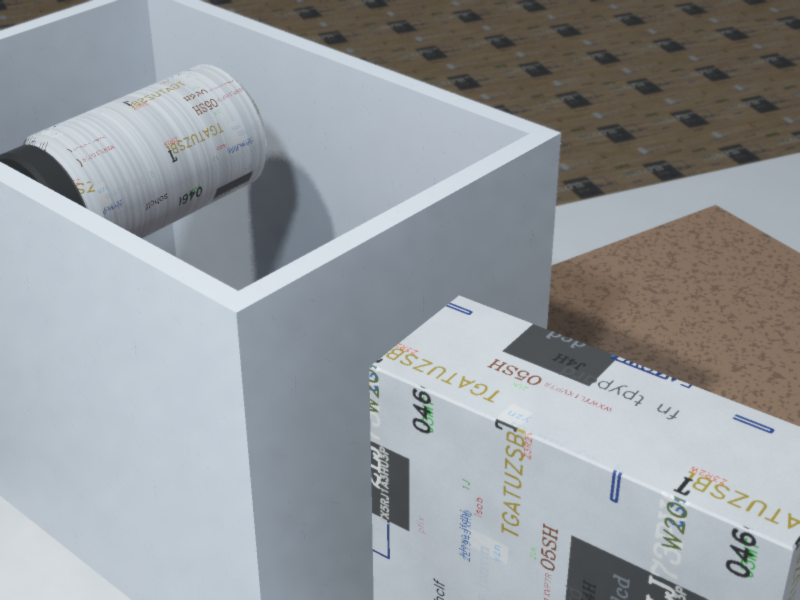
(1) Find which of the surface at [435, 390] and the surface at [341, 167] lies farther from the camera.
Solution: surface at [341, 167]
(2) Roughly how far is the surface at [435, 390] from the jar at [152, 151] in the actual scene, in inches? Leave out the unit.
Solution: 9.1
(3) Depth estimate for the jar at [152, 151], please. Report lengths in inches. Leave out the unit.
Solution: 24.7
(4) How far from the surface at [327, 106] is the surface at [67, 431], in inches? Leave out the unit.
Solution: 8.5
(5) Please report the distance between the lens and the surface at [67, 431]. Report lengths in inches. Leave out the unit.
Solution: 24.8
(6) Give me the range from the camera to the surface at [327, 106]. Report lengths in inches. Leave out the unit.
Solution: 27.4
